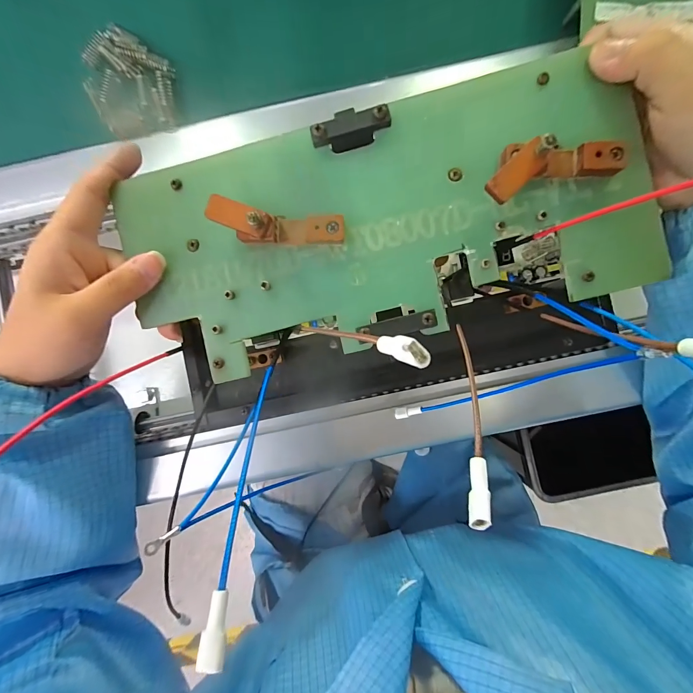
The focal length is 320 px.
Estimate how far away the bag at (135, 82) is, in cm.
25.5
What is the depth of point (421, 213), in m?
0.166
